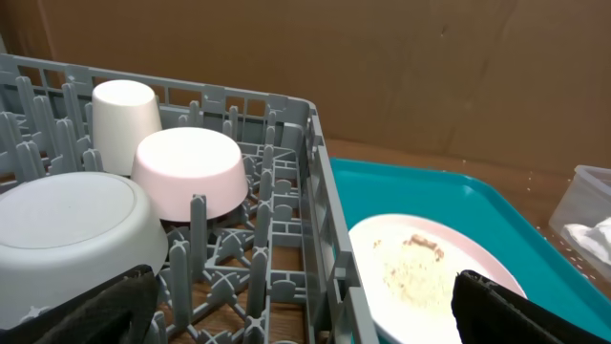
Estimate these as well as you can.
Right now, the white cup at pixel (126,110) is 28.8 centimeters from the gripper tips.
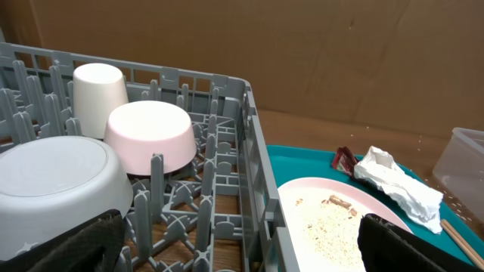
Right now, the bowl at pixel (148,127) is 22.1 centimeters from the gripper tips.
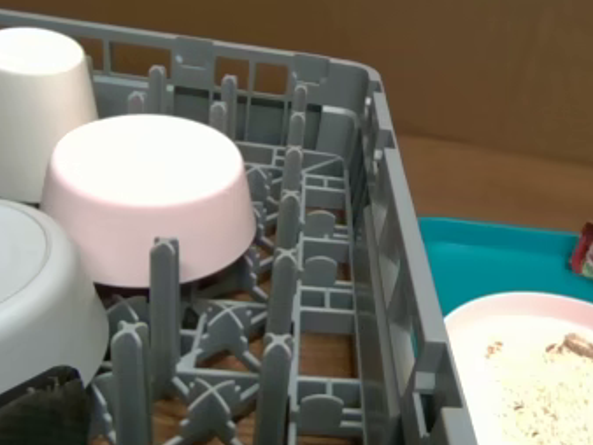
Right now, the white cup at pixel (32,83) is 29.7 centimeters from the gripper tips.
